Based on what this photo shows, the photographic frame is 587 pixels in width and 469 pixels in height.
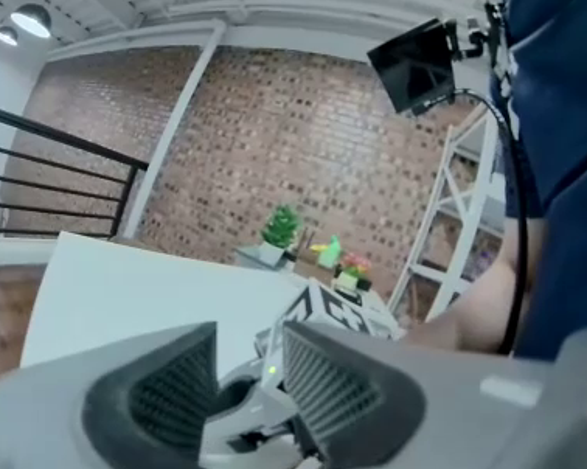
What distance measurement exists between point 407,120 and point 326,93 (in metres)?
0.62

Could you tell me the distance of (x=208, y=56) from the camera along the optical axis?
166.1 centimetres

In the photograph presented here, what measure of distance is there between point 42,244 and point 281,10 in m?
2.71

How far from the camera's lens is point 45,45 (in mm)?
2198

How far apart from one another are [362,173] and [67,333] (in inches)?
65.76

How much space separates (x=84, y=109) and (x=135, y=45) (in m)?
1.19

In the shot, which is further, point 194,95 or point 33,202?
point 33,202

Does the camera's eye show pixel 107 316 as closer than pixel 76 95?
Yes

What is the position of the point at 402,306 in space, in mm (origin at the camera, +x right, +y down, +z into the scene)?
(722, 475, 1512)

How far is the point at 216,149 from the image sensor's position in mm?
1774

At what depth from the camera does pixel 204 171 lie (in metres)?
1.79

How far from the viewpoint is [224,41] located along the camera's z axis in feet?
5.82

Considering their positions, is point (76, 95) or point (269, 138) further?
point (76, 95)

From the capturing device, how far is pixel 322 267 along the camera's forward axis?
117.5 cm

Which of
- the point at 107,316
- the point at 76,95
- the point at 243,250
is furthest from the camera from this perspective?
the point at 76,95

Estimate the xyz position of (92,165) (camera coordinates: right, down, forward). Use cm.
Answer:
(-241.0, -80.4, 208.8)

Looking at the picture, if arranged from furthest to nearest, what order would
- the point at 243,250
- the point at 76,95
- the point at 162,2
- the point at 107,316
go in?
the point at 76,95
the point at 162,2
the point at 243,250
the point at 107,316

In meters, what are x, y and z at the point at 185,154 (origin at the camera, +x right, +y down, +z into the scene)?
(-0.937, -0.705, 1.827)

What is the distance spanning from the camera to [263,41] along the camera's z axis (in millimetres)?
1705

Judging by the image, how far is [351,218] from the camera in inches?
62.98

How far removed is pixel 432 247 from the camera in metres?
1.51

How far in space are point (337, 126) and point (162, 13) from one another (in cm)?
295.6

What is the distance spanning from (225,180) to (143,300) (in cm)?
150.9
